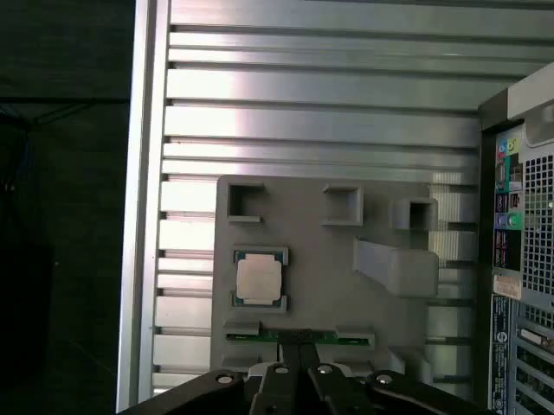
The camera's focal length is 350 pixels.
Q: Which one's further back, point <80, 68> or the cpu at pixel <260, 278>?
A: point <80, 68>
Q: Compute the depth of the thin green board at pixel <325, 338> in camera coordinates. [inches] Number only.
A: 13.0
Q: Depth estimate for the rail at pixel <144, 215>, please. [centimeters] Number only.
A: 36.1
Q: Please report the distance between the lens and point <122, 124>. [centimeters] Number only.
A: 121.2
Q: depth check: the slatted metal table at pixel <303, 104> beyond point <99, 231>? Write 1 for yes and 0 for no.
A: 0
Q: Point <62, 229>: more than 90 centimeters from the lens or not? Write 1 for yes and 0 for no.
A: 1
